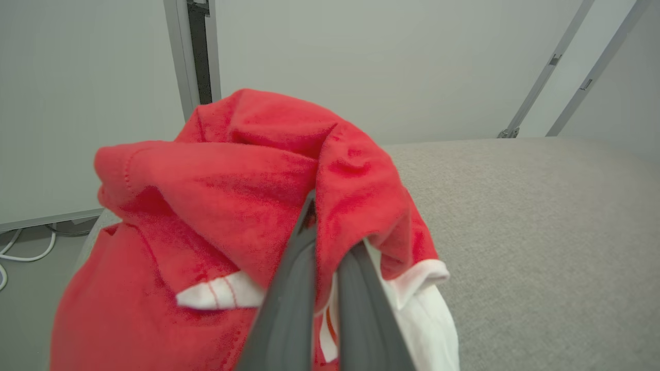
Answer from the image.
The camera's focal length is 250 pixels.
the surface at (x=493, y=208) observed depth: 274mm.
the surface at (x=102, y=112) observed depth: 446mm.
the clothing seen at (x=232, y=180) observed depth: 98mm.
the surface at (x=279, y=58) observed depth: 513mm.
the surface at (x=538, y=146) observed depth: 456mm.
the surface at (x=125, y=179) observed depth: 96mm.
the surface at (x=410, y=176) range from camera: 307mm.
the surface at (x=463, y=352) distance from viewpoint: 154mm.
